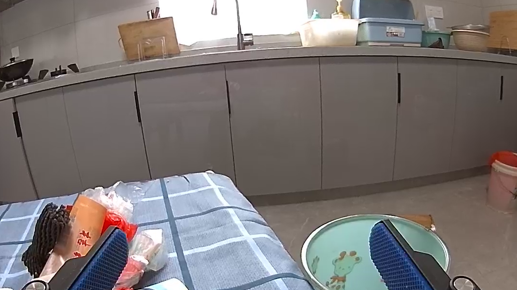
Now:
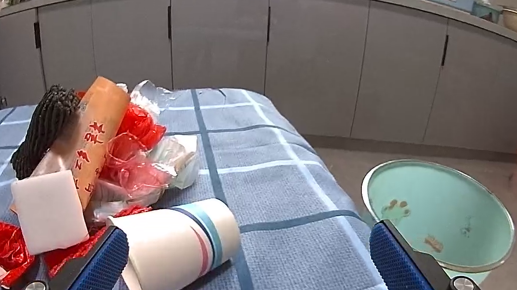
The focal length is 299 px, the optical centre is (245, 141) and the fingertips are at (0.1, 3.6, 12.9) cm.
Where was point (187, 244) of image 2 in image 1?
out of view
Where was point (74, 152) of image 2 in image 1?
[71, 253]
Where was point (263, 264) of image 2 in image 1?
out of view
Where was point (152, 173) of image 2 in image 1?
[131, 263]
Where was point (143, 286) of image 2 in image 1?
out of view
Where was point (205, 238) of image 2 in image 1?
out of view
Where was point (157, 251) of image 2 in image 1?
out of view
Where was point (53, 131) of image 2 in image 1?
[53, 239]
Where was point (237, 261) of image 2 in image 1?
out of view
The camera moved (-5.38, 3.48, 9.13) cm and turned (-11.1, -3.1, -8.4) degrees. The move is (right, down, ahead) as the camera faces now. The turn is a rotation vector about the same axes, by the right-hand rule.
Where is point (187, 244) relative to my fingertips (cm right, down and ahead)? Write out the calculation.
Match in image 1: out of view, so can't triangulate
Depth ≈ 18.6 cm
Right of the camera ≈ -3.8 cm
Down from the camera ≈ 6.8 cm
From the fingertips = (right, down, depth) − fingertips = (-3.8, 6.8, 18.6) − (0.1, 3.6, 12.9) = (-3.9, 3.2, 5.7) cm
Between the fingers? no
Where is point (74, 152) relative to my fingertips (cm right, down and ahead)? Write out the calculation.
Match in image 1: (71, 253)
Lens distortion: too large to triangulate
Depth ≈ 23.6 cm
Right of the camera ≈ -15.3 cm
Down from the camera ≈ 0.9 cm
From the fingertips = (right, down, depth) − fingertips = (-15.3, 0.9, 23.6) − (0.1, 3.6, 12.9) = (-15.4, -2.7, 10.7) cm
Between the fingers? no
